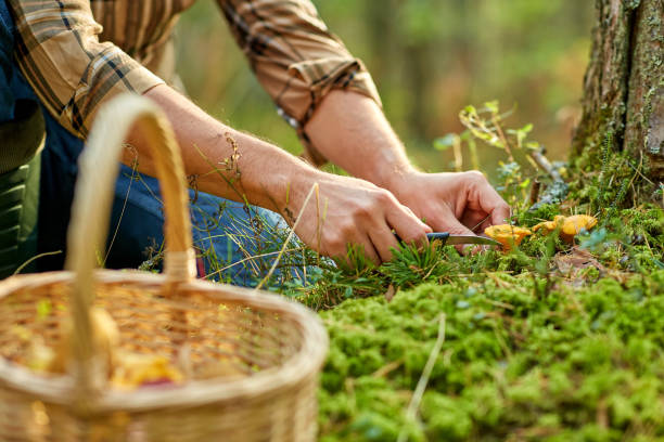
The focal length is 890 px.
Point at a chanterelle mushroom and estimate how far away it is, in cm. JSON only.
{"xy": [567, 225], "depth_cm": 92.8}
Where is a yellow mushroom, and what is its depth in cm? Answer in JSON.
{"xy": [143, 371], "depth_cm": 65.9}
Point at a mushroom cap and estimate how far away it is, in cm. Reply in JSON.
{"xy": [508, 234], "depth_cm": 92.1}
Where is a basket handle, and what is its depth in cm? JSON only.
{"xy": [100, 209], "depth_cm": 58.9}
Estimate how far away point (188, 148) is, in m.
0.956
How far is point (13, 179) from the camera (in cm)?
114.0
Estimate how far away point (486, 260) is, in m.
0.907
